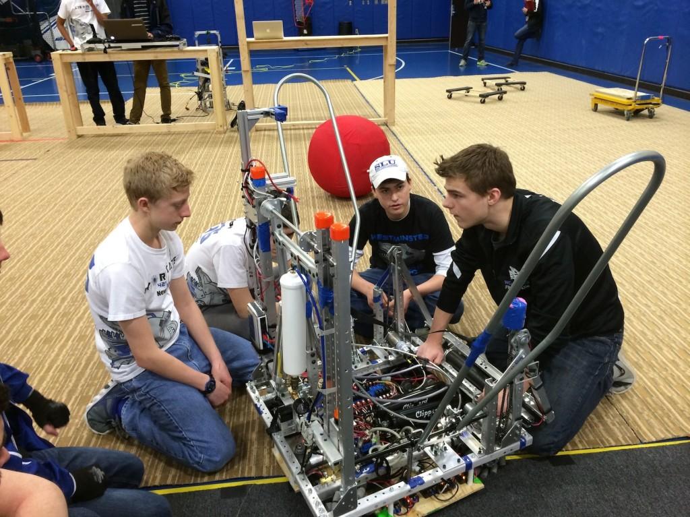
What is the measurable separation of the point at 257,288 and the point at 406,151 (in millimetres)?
3887

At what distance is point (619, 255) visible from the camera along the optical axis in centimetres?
347

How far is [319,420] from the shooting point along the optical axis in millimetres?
1757

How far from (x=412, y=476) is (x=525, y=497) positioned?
15.8 inches

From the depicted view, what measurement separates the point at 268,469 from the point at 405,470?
0.52 metres

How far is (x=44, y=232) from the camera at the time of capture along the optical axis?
403cm

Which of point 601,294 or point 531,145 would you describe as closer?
point 601,294

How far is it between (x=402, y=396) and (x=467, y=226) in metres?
0.71

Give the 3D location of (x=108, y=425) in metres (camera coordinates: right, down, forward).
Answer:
(-0.96, 0.68, 2.17)

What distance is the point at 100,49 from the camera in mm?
6039

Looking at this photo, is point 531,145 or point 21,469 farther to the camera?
point 531,145

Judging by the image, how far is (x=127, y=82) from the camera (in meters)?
11.5

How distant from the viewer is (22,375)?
166 cm

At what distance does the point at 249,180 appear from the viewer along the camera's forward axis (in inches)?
74.4

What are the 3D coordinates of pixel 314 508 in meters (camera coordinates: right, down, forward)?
(-0.09, 0.75, 1.60)

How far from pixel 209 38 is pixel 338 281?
1575 cm

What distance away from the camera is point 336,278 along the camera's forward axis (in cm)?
137

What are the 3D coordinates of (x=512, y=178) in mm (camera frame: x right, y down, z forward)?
(603, -289, 1916)

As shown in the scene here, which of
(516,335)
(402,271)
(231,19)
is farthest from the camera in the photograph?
(231,19)

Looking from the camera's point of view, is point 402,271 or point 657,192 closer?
point 402,271

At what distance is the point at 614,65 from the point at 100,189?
8953 millimetres

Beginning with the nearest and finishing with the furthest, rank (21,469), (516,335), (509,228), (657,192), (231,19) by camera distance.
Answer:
(21,469) < (516,335) < (509,228) < (657,192) < (231,19)

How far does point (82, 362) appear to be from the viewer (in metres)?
2.58
